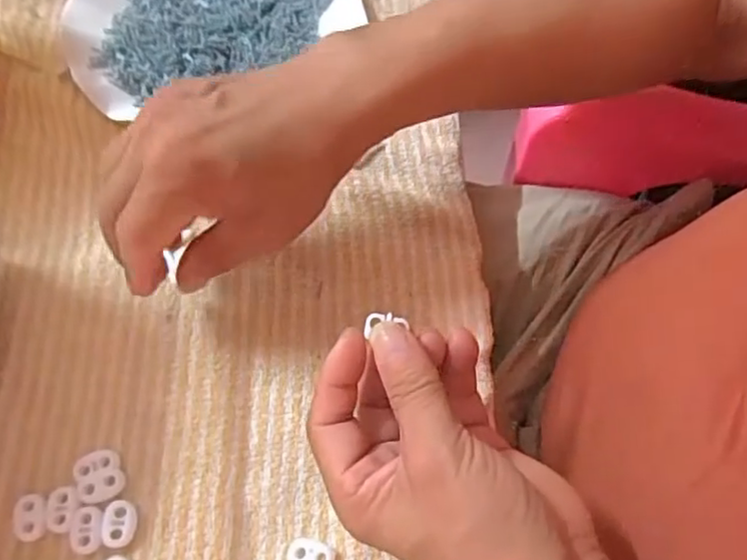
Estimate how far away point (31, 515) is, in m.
0.301
